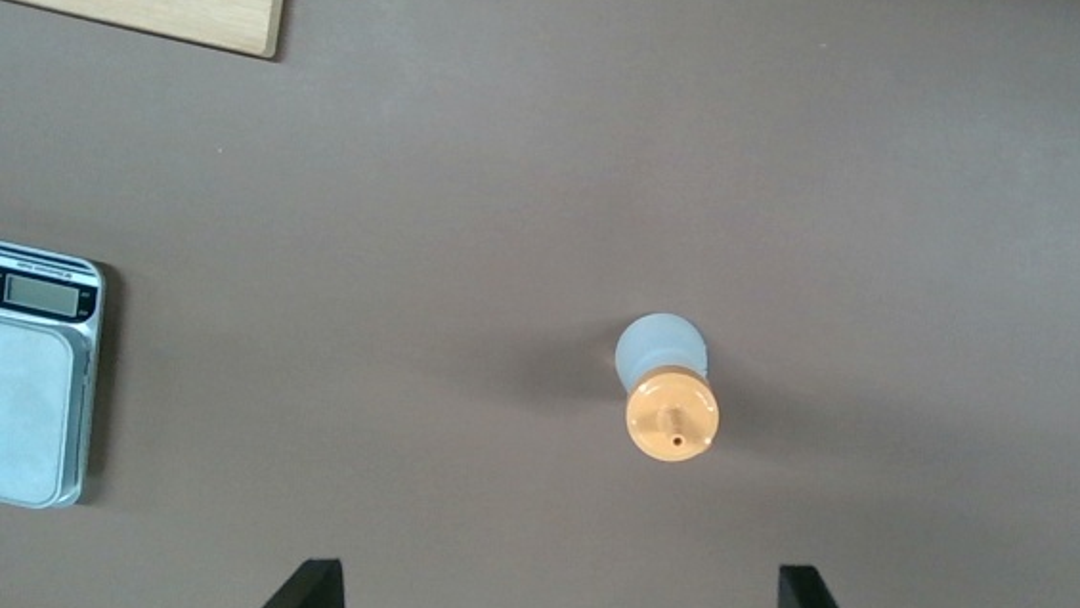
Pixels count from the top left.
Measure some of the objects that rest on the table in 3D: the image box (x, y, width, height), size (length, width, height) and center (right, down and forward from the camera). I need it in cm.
- bottle with orange cap: [616, 314, 103, 149]; [6.1, 5.9, 17.4]; [8.1, 4.7, 49.0] cm

